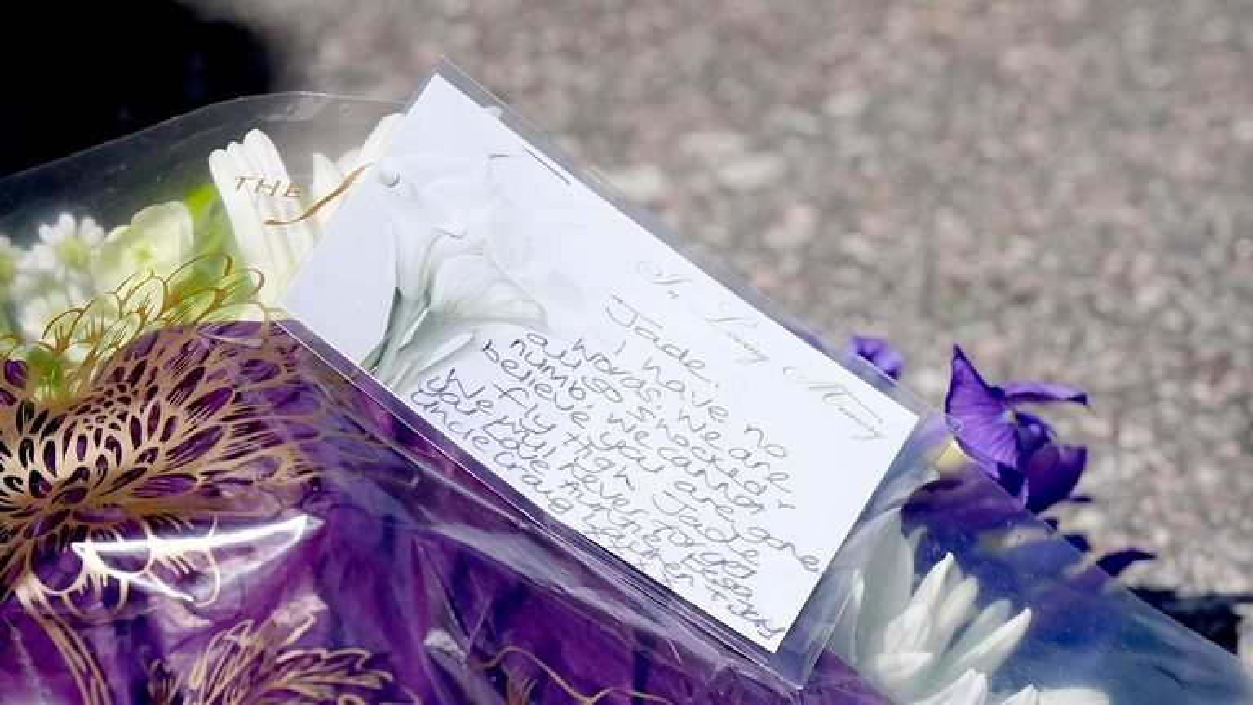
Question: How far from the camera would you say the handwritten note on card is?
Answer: 30.2 cm

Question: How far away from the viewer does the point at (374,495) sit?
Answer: 28.0 cm

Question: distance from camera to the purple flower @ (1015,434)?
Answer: 39.3 cm

